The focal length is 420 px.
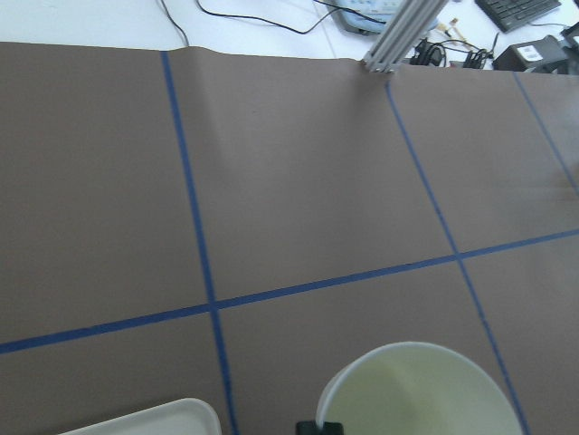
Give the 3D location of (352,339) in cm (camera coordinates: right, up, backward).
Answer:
(8.1, -15.5, -54.5)

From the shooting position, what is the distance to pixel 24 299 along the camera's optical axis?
432mm

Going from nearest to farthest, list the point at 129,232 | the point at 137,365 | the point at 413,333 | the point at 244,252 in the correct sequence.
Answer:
the point at 137,365 → the point at 129,232 → the point at 244,252 → the point at 413,333

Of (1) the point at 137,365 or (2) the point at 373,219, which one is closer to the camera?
(1) the point at 137,365

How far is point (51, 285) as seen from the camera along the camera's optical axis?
1.464 feet

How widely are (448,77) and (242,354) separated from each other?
0.714 meters

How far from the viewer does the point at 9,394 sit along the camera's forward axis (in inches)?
15.47

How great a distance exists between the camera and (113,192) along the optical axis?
0.515 m

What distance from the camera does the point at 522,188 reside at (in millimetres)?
808

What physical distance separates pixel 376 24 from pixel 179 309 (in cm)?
83.8

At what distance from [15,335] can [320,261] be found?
0.358 meters

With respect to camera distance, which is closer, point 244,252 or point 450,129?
point 244,252

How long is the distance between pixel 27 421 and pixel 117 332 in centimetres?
10.9

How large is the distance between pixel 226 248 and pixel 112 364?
183 millimetres

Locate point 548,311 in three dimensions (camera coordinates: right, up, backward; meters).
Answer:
(0.427, -0.151, -0.693)

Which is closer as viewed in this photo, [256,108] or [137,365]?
[137,365]

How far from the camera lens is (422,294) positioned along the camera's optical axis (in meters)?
0.616

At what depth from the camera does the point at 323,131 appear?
685 mm

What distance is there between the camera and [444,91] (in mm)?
854

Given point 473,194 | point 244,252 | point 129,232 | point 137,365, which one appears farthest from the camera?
point 473,194

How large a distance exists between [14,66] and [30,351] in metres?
0.364

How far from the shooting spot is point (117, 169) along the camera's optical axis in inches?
20.85

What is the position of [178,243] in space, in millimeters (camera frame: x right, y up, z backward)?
(-137, -29, -517)
